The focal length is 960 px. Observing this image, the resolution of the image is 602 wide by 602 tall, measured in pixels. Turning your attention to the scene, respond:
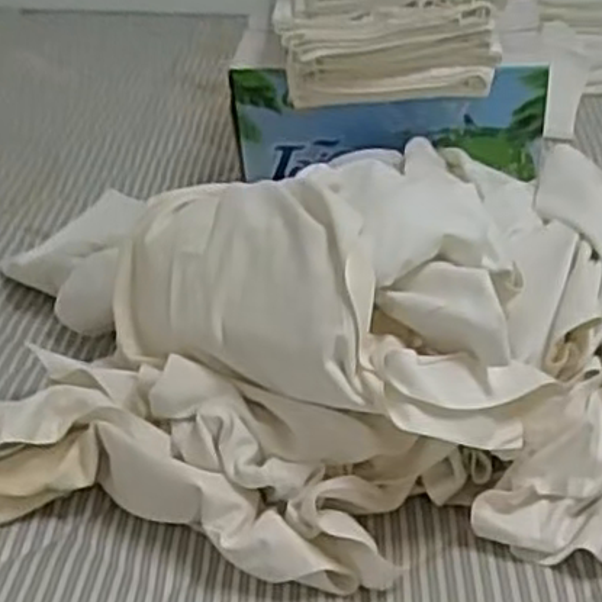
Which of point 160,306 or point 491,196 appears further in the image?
point 491,196

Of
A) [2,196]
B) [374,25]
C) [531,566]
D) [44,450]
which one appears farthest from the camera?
[2,196]

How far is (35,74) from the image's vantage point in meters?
1.478

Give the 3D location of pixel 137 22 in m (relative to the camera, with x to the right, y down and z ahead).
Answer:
(-0.267, -0.457, 1.660)

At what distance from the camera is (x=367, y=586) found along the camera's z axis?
63.5cm

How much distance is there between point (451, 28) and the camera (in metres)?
0.939

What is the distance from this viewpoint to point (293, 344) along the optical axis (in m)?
0.622

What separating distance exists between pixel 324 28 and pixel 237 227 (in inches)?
13.18

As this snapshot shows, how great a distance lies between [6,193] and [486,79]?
23.14 inches

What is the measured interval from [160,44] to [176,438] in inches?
41.29

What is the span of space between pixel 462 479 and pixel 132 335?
0.278 meters

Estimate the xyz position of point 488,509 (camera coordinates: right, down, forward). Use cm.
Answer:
(12.9, 14.4, 64.4)

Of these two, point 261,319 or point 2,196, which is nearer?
point 261,319

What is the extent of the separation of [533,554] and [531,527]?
20mm

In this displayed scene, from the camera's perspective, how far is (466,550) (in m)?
0.653

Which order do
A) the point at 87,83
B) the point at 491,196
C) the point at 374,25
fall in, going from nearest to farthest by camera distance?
the point at 491,196, the point at 374,25, the point at 87,83

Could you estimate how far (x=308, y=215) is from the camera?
653 mm

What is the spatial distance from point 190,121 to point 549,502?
856mm

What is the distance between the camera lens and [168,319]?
2.312 feet

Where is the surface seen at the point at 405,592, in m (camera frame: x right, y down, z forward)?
(0.070, 0.196, 0.628)

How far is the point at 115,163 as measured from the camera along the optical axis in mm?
1265

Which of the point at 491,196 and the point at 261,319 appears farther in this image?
the point at 491,196

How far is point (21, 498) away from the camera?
2.273ft
